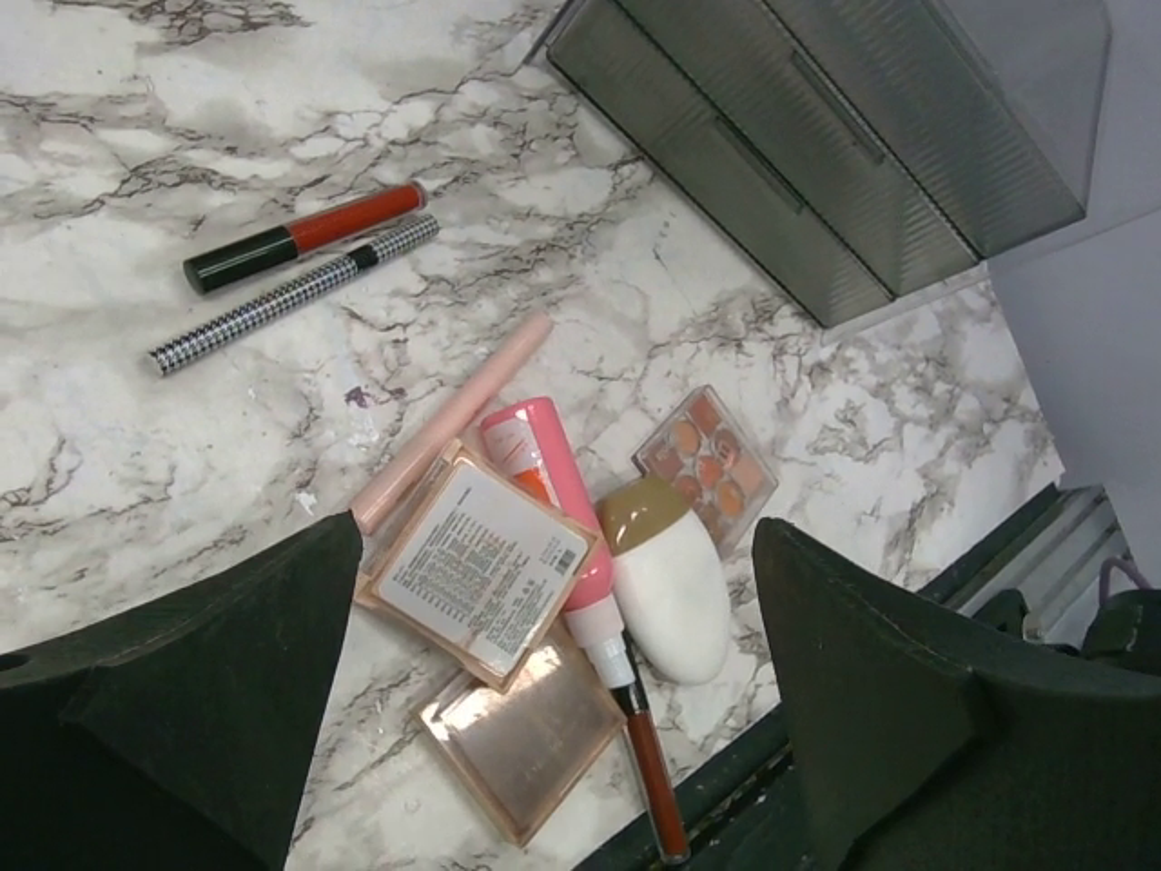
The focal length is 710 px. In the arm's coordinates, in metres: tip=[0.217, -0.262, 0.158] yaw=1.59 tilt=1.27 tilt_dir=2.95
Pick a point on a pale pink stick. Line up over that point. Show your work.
Pale pink stick: at (412, 458)
Spot straight below the gripper: (351, 599)
Error right in the image ≈ 0.015 m
Error up in the image ≈ 0.055 m
Image right, in the arm's axes = (cos(yaw), sin(yaw)) = (cos(1.59), sin(1.59)) = (-0.019, 1.000)
Image up, in the arm's axes = (-sin(yaw), cos(yaw)) = (-1.000, -0.019)
Move = error right * image right + error up * image up = 0.015 * (-0.019, 1.000) + 0.055 * (-1.000, -0.019) = (-0.055, 0.014) m
Target = tip + move = (0.217, -0.262) + (-0.055, 0.014) = (0.162, -0.248) m
Length of the move = sqrt((-0.055)^2 + 0.014^2) = 0.057 m
Already lined up (within 0.02 m)? 0.057 >= 0.02, so no
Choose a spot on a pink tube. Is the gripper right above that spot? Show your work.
Pink tube: at (526, 443)
Spot straight below the gripper: (351, 599)
Error right in the image ≈ 0.054 m
Error up in the image ≈ 0.062 m
Image right, in the arm's axes = (cos(yaw), sin(yaw)) = (cos(1.59), sin(1.59)) = (-0.019, 1.000)
Image up, in the arm's axes = (-sin(yaw), cos(yaw)) = (-1.000, -0.019)
Move = error right * image right + error up * image up = 0.054 * (-0.019, 1.000) + 0.062 * (-1.000, -0.019) = (-0.063, 0.053) m
Target = tip + move = (0.217, -0.262) + (-0.063, 0.053) = (0.154, -0.209) m
Length of the move = sqrt((-0.063)^2 + 0.053^2) = 0.082 m
Lined up (within 0.02 m)? 0.082 >= 0.02, so no
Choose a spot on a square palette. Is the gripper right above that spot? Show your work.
Square palette: at (699, 449)
Spot straight below the gripper: (351, 599)
Error right in the image ≈ 0.168 m
Error up in the image ≈ 0.087 m
Image right, in the arm's axes = (cos(yaw), sin(yaw)) = (cos(1.59), sin(1.59)) = (-0.019, 1.000)
Image up, in the arm's axes = (-sin(yaw), cos(yaw)) = (-1.000, -0.019)
Move = error right * image right + error up * image up = 0.168 * (-0.019, 1.000) + 0.087 * (-1.000, -0.019) = (-0.090, 0.166) m
Target = tip + move = (0.217, -0.262) + (-0.090, 0.166) = (0.127, -0.096) m
Length of the move = sqrt((-0.090)^2 + 0.166^2) = 0.189 m
Lined up (within 0.02 m)? 0.189 >= 0.02, so no
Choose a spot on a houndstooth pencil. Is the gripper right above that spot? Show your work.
Houndstooth pencil: at (409, 234)
Spot straight below the gripper: (351, 599)
Error right in the image ≈ 0.004 m
Error up in the image ≈ 0.151 m
Image right, in the arm's axes = (cos(yaw), sin(yaw)) = (cos(1.59), sin(1.59)) = (-0.019, 1.000)
Image up, in the arm's axes = (-sin(yaw), cos(yaw)) = (-1.000, -0.019)
Move = error right * image right + error up * image up = 0.004 * (-0.019, 1.000) + 0.151 * (-1.000, -0.019) = (-0.151, 0.001) m
Target = tip + move = (0.217, -0.262) + (-0.151, 0.001) = (0.066, -0.261) m
Length of the move = sqrt((-0.151)^2 + 0.001^2) = 0.151 m
Lined up (within 0.02 m)? 0.151 >= 0.02, so no
